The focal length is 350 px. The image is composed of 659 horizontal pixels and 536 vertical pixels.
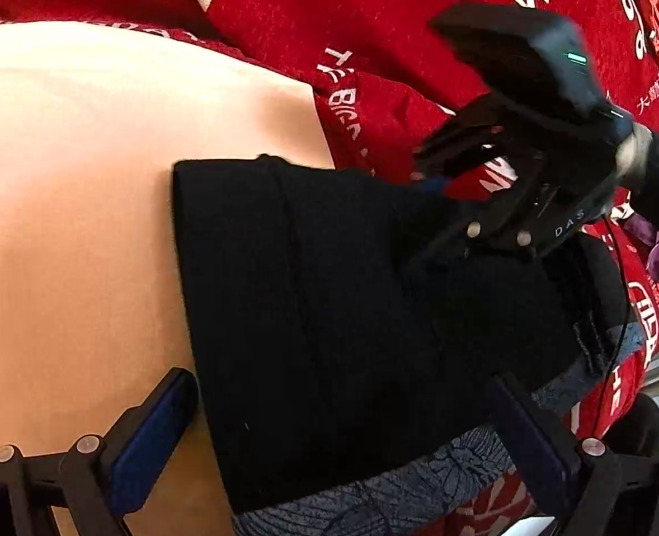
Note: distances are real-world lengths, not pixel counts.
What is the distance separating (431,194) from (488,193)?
19.1cm

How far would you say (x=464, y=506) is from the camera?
0.563 feet

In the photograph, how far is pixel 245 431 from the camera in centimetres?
10.3

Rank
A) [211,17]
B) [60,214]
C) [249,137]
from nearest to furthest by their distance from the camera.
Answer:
[60,214] < [249,137] < [211,17]

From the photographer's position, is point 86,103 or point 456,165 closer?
point 86,103

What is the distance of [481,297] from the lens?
202mm

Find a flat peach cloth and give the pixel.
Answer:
[34,225]

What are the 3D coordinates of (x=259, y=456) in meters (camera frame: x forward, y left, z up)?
(0.101, 0.024, -0.063)

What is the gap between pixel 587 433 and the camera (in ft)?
0.85

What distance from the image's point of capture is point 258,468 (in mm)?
99

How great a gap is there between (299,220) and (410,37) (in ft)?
1.18

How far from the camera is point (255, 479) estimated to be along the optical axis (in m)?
0.10

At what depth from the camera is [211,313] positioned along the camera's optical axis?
118 millimetres

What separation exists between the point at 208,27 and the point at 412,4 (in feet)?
0.80

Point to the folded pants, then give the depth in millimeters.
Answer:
(336, 310), 142 millimeters

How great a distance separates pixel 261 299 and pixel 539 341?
0.20 meters

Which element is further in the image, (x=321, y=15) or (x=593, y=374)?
(x=321, y=15)

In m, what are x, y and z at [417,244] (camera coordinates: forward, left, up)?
(0.187, -0.049, 0.013)

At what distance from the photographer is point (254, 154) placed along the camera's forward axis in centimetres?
21.1
